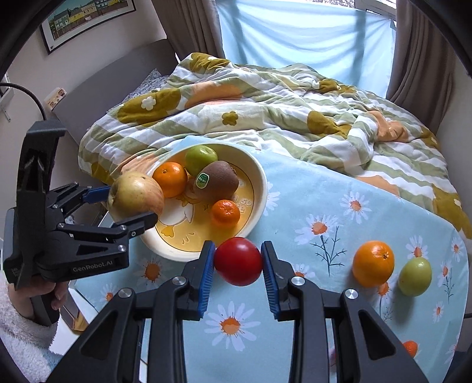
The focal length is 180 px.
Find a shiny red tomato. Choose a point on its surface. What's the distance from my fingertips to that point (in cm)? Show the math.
Where the fingertips would meet: pixel (237, 251), depth ≈ 12.9 cm
Shiny red tomato: pixel (238, 261), depth ≈ 10.3 cm
Ahead = object depth - fingertip depth = 10.3 - 12.9 = -2.6 cm
Right of the fingertips ≈ 0.0 cm
Down from the fingertips ≈ -0.1 cm
Straight-line distance = √(ahead² + right² + down²) = √((-2.6)² + 0.0² + (-0.1)²) = 2.6 cm
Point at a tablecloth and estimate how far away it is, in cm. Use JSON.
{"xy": [339, 212], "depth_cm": 23.3}
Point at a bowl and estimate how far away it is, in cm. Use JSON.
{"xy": [260, 188], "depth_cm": 24.4}
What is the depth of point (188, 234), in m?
0.24
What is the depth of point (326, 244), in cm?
21.4
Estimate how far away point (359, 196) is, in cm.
24.0
